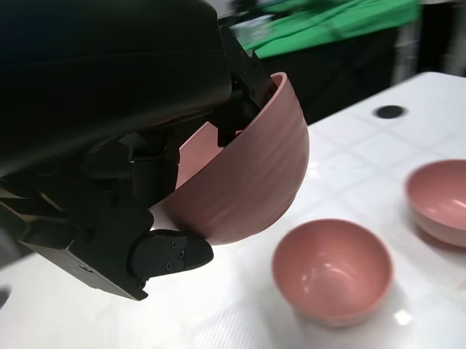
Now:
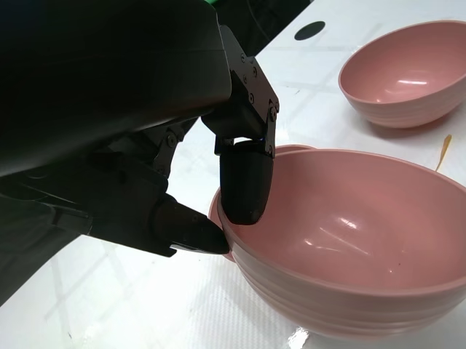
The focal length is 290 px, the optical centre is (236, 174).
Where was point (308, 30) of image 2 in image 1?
[388, 111]
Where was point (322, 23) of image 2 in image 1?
[405, 110]
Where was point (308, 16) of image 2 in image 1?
[393, 97]
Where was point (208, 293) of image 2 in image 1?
[239, 310]
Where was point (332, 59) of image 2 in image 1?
[402, 149]
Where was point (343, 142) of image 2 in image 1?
[389, 231]
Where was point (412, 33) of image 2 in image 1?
out of view
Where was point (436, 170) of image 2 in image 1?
[462, 291]
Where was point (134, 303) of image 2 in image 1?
[172, 291]
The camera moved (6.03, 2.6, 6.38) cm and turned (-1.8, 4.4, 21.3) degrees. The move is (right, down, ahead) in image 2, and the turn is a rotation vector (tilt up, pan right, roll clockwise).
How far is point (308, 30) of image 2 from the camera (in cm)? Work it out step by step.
Same point in image 1: (388, 111)
Lens distortion: small
With the camera's turn undone = (388, 111) rotated by (1.8, -4.4, -21.3) degrees = (329, 58)
Disparity in y = 58 - 30 = 28 px
Pixels from centre = 58 - 174 = -116 px
Depth = (focal length * move down - pixels from centre * move ahead) / disparity = (290 * 2.6 - (-116) * 6.38) / 28 = (754 - (-740.08)) / 28 = 1494.08 / 28 = 53.4 cm
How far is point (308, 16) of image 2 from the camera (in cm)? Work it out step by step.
Same point in image 1: (393, 97)
Lens distortion: small
With the camera's turn undone = (393, 97) rotated by (1.8, -4.4, -21.3) degrees = (329, 43)
Disparity in y = 43 - 16 = 27 px
Pixels from centre = 43 - 174 = -131 px
Depth = (focal length * move down - pixels from centre * move ahead) / disparity = (290 * 2.6 - (-131) * 6.38) / 27 = (754 - (-835.78)) / 27 = 1589.78 / 27 = 58.9 cm
